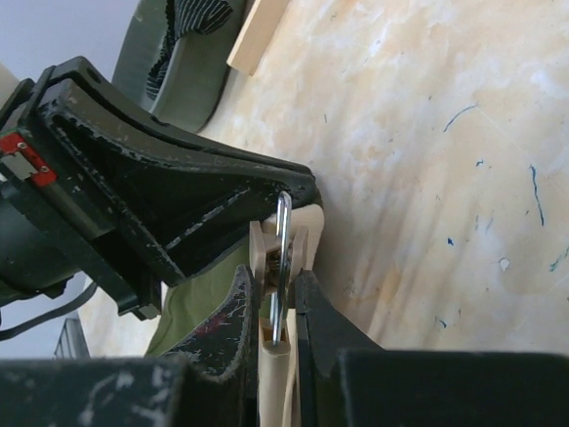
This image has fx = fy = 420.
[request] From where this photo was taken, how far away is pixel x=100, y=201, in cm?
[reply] 16.2 centimeters
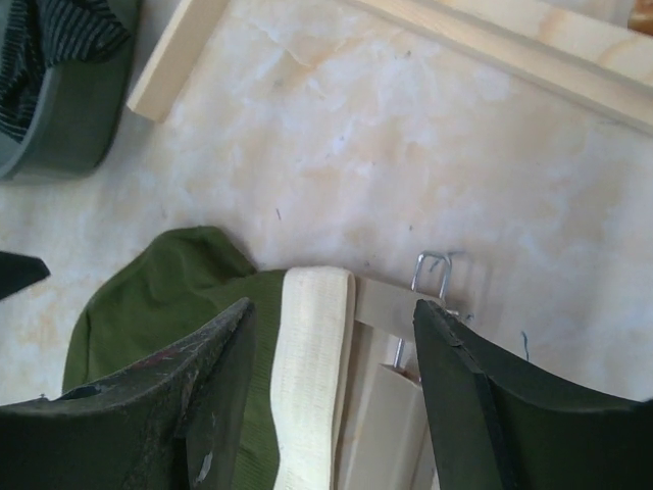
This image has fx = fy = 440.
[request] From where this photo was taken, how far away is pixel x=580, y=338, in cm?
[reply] 16.2 centimeters
